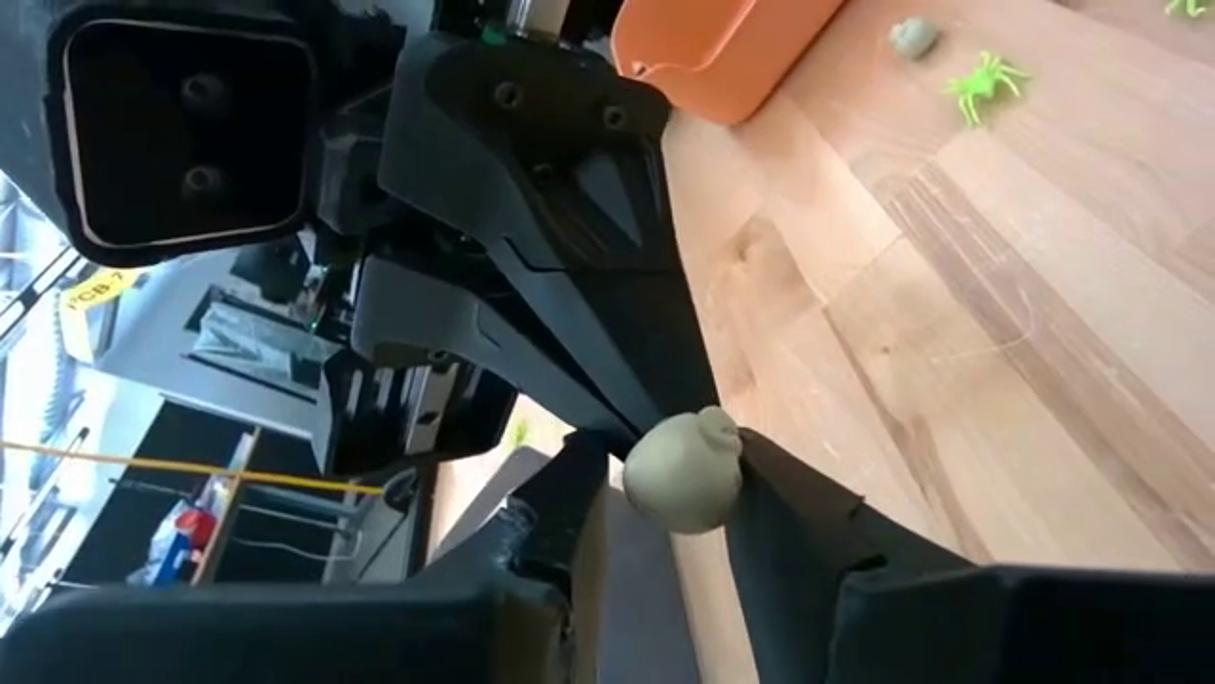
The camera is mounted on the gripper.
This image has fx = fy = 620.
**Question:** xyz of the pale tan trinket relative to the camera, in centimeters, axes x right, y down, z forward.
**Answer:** [1.1, 1.8, 9.1]

